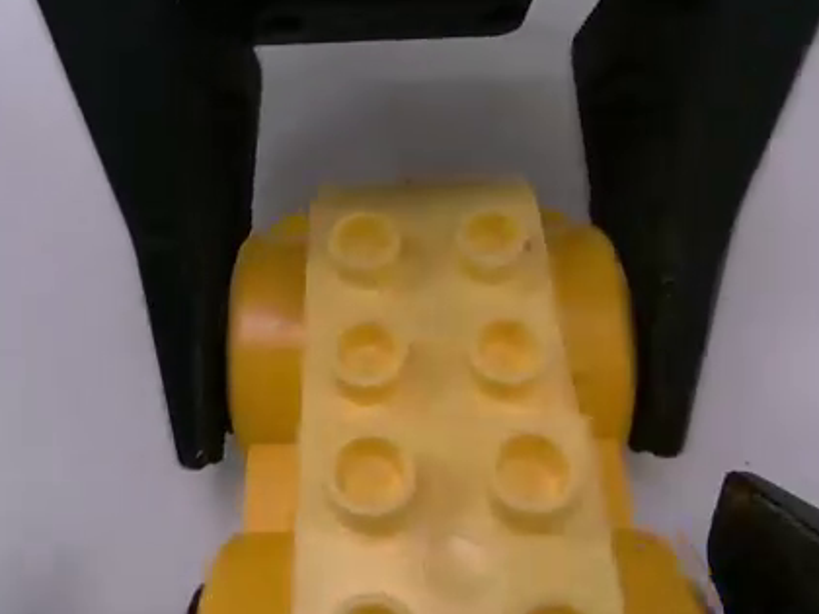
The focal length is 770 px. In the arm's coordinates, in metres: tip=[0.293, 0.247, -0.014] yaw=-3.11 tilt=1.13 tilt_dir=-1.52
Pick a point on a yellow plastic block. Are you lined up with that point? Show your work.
Yellow plastic block: at (457, 574)
Spot straight below the gripper: (341, 521)
Error right in the image ≈ 0.013 m
Error up in the image ≈ -0.011 m
Image right, in the arm's axes = (cos(yaw), sin(yaw)) = (cos(-3.11), sin(-3.11)) = (-1.000, -0.032)
Image up, in the arm's axes = (-sin(yaw), cos(yaw)) = (0.032, -1.000)
Move = error right · image right + error up · image up = 0.013 · (-1.000, -0.032) + (-0.011) · (0.032, -1.000) = (-0.013, 0.011) m
New position = tip + move = (0.293, 0.247) + (-0.013, 0.011) = (0.280, 0.258) m
Length of the move = √((-0.013)² + 0.011²) = 0.017 m
Lined up (within 0.02 m)? 0.017 < 0.02, so yes
